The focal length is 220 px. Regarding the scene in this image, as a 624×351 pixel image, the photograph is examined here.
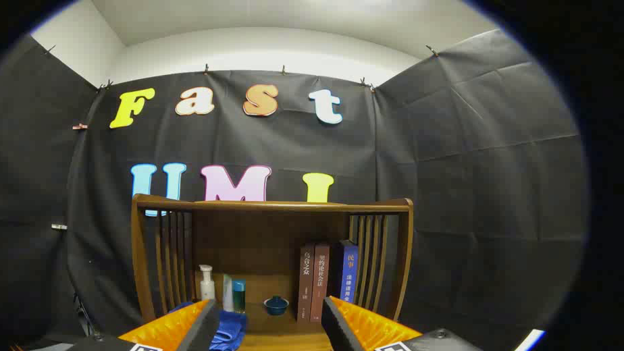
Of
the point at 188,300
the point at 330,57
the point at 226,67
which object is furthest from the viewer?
the point at 330,57

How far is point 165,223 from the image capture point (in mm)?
440

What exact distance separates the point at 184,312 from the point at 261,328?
500 mm

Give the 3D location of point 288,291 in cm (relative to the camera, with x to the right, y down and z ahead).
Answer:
(-6.6, 43.1, 62.8)

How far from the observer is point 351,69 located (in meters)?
1.48

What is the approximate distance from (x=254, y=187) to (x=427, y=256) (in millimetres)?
877

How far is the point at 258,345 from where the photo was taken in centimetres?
34.8

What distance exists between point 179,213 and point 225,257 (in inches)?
8.72

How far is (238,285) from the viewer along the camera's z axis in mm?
506

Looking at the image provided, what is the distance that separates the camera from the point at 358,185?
112.2cm

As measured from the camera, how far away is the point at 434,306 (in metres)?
0.70

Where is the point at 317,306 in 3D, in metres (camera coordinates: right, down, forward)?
(0.031, 0.395, 0.496)

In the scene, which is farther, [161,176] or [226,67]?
[226,67]

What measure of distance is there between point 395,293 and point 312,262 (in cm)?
23.2

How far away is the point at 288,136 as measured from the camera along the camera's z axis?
3.677 ft

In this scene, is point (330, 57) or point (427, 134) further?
point (330, 57)

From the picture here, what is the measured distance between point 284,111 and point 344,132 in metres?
0.35

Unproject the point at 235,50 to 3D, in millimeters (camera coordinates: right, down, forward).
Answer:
(-493, -1101, 1323)

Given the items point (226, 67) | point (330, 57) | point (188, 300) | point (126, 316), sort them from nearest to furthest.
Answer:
point (188, 300) → point (126, 316) → point (226, 67) → point (330, 57)

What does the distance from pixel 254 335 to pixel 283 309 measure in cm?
13.5

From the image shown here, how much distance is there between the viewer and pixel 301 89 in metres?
1.27

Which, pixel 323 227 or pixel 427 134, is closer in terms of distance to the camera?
pixel 323 227

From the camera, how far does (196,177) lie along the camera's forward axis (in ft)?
3.10
